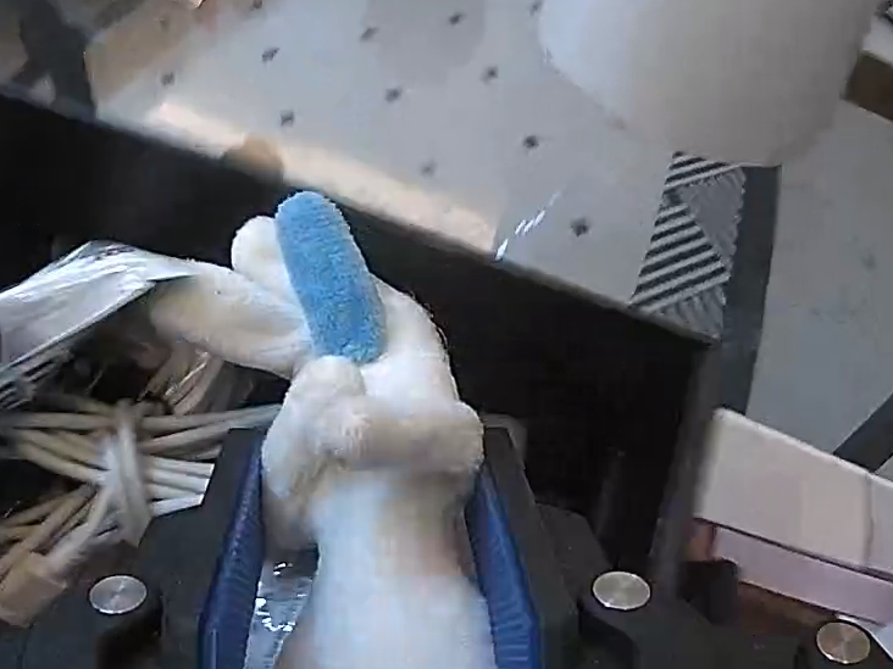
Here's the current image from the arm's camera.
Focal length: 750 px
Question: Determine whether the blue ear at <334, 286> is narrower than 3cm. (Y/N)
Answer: Y.

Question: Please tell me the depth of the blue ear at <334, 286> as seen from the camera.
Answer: ~12.3cm.

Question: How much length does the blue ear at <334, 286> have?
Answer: ~3.2cm.

